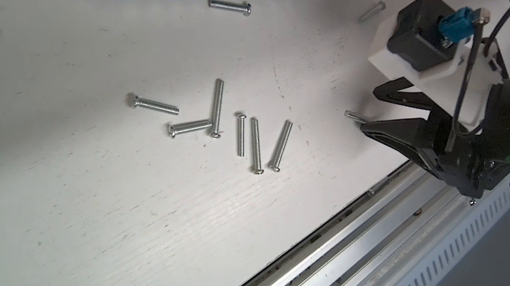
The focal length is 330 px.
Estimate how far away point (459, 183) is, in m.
0.258
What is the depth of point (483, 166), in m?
0.250
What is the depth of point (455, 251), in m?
0.395
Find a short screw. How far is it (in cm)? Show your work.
Position in the image: (138, 101)
Edge pixels: (130, 100), (178, 113)
Size in the image = √((178 − 130)² + (113 − 100)²) = 50 px
Physical size ≈ 3.4 cm
Depth = focal length × physical size / size in the image = 330 × 3.4 / 50 = 22.4 cm
